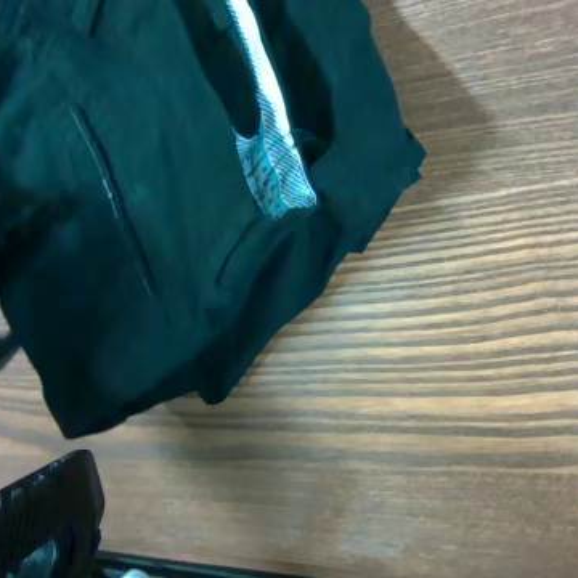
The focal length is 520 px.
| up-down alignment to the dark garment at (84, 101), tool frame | Up 47 mm. |
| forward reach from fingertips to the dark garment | 223 mm. |
